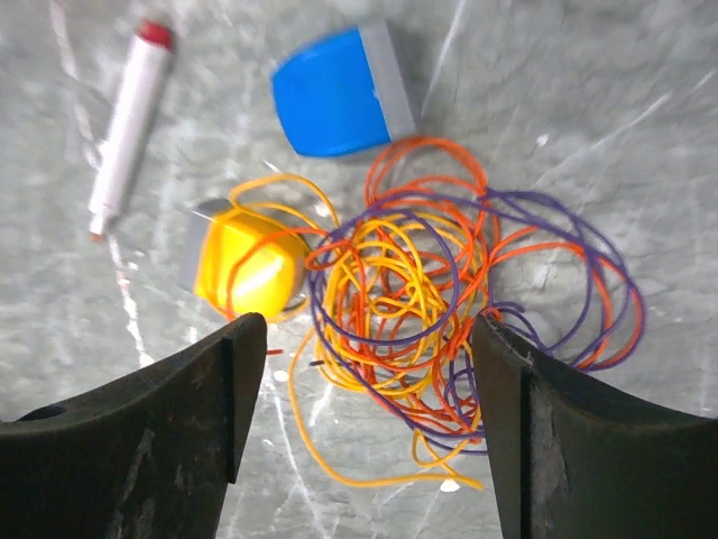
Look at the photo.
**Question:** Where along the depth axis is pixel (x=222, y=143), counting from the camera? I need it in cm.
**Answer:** 22.5 centimeters

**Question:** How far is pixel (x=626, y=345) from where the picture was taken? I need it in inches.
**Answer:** 8.2 inches

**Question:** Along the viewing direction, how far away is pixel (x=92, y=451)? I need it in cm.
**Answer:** 6.5 centimeters

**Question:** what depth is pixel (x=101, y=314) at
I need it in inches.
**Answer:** 11.0 inches

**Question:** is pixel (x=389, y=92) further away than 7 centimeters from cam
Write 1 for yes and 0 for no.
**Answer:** 1

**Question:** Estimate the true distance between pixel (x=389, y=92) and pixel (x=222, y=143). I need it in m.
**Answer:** 0.088 meters

